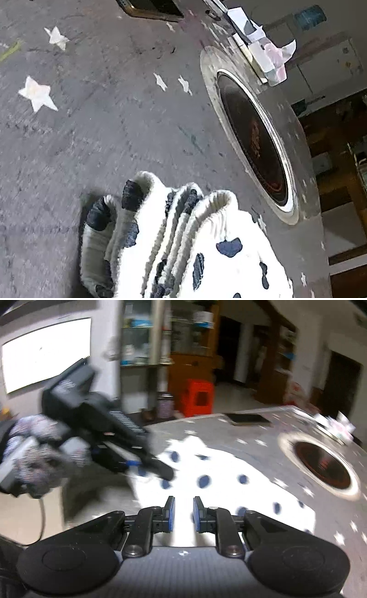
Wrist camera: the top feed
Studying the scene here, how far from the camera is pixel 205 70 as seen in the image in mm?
491

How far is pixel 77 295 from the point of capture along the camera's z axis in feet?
0.490

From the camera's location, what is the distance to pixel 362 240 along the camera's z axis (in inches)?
102.68

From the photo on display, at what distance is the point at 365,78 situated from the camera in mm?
4553

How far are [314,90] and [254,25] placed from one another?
3984 mm

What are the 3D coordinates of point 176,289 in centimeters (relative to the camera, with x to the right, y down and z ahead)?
(-0.2, 5.4, 13.0)

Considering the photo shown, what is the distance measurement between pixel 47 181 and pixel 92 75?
105mm

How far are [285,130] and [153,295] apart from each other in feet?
2.530

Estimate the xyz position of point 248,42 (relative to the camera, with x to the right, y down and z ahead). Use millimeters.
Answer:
(170, -282, 881)

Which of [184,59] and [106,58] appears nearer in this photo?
[106,58]

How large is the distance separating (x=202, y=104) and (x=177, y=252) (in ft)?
0.946

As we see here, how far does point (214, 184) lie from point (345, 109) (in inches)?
193.26

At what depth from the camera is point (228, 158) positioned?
40.1 cm

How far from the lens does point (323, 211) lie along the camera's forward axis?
127.55 inches

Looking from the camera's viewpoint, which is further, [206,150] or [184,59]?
[184,59]

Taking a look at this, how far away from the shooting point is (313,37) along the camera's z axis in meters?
4.549

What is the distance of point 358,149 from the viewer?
12.814 ft

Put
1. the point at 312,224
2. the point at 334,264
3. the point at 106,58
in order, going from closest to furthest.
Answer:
the point at 106,58
the point at 312,224
the point at 334,264

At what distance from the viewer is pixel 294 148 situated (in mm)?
848

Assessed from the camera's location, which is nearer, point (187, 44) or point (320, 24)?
point (187, 44)

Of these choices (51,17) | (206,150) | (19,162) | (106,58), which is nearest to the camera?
(19,162)

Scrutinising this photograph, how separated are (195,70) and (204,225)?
0.323 metres

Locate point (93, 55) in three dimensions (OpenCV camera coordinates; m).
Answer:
(-0.067, -0.075, 0.264)
